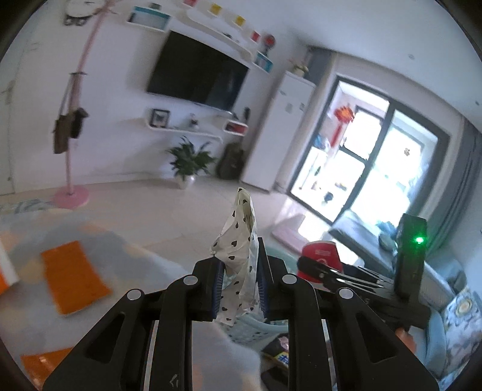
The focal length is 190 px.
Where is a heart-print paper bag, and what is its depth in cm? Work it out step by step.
Pixel: (236, 246)
Edges: (217, 258), (258, 254)
Apparent size = sqrt((258 - 217)**2 + (258 - 254)**2) = 41 px
Physical size ~ 2.2 cm
Distance from the camera = focal length * physical size / apparent size = 190 * 2.2 / 41 = 10.2 cm
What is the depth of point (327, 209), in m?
2.925
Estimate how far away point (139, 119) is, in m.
1.350
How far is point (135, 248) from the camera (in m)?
0.234
